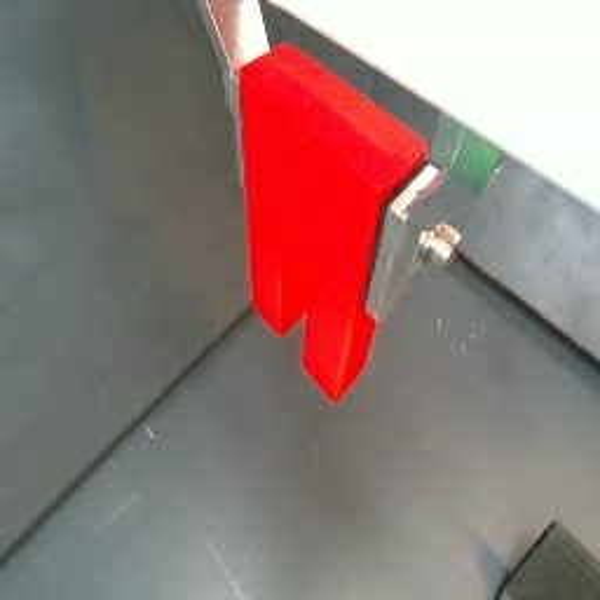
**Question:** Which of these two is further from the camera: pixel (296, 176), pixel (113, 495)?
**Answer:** Pixel (113, 495)

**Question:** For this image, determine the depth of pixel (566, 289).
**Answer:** 26.9 cm

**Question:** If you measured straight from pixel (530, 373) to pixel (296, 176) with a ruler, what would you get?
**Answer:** 23.3 cm

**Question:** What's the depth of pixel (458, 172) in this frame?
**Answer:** 9.2 cm

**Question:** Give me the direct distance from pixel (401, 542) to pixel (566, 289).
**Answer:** 18.7 cm

